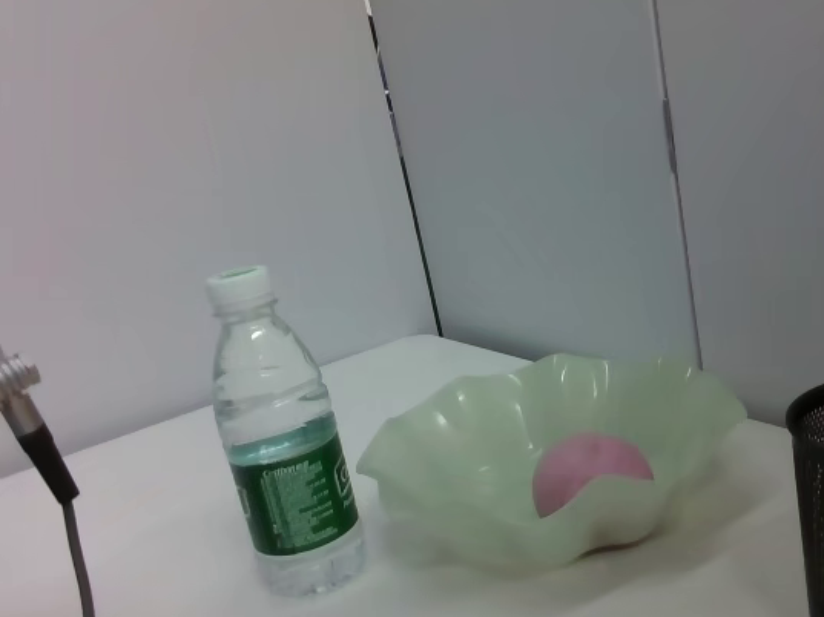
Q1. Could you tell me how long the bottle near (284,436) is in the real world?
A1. 17.7 centimeters

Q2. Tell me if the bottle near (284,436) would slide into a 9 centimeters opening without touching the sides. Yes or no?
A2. yes

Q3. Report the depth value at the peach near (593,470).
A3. 47.6 centimeters

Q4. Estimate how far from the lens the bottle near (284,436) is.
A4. 48.1 centimeters

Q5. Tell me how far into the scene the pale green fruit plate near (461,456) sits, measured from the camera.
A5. 58.9 centimeters

